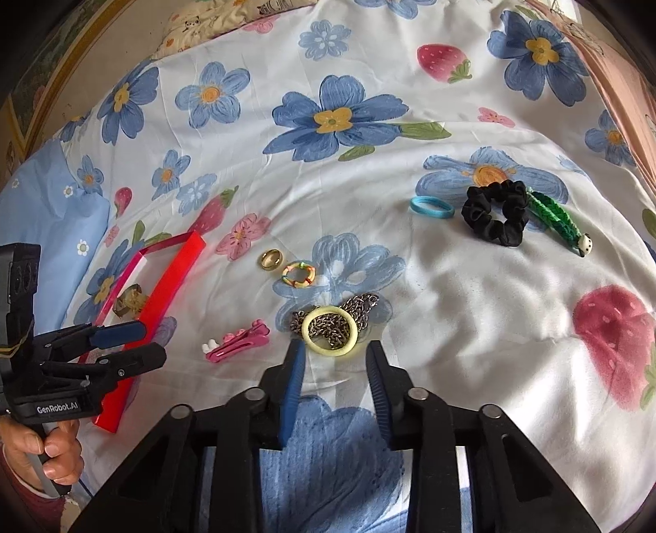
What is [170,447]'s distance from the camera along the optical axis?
0.05 m

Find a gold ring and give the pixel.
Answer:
(271, 258)

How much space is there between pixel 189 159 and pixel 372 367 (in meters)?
0.62

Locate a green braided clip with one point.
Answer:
[558,219]

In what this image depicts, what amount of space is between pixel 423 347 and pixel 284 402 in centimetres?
10.2

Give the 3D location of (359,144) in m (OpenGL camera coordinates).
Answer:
(0.042, 0.213, -0.357)

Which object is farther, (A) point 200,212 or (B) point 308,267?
(A) point 200,212

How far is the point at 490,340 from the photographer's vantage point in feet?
0.43

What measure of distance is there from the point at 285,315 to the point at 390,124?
36.6 cm

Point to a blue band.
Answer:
(432, 206)

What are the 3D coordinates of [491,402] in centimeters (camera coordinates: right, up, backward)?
(8.5, -6.5, -10.3)

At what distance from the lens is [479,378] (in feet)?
0.38

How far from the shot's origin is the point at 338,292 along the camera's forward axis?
7.82 inches

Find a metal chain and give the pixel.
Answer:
(361,308)

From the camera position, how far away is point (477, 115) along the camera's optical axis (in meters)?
0.33

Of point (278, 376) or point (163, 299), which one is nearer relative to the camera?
point (278, 376)

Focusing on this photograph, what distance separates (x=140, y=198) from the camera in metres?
0.53

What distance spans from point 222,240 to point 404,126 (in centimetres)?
33.8

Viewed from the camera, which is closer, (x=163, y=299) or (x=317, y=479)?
(x=317, y=479)

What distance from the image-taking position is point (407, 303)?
17.2 centimetres

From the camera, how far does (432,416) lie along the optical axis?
0.07 m

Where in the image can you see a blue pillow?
(45,213)

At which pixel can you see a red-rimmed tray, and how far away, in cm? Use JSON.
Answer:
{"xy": [173, 279], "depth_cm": 27.0}
